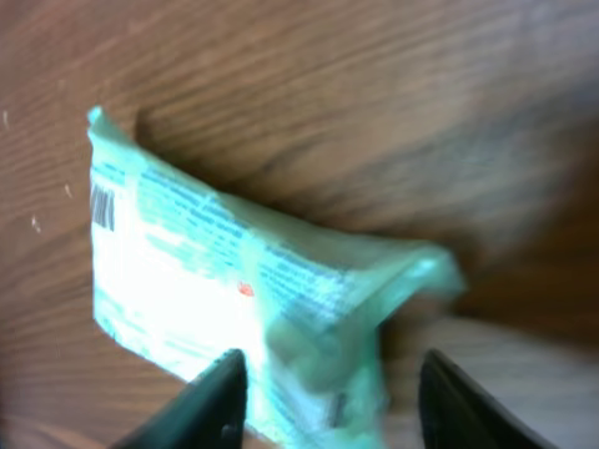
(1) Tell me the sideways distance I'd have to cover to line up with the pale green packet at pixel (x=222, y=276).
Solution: left: 2.9 cm
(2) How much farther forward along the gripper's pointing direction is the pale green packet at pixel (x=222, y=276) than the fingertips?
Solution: about 2.2 cm
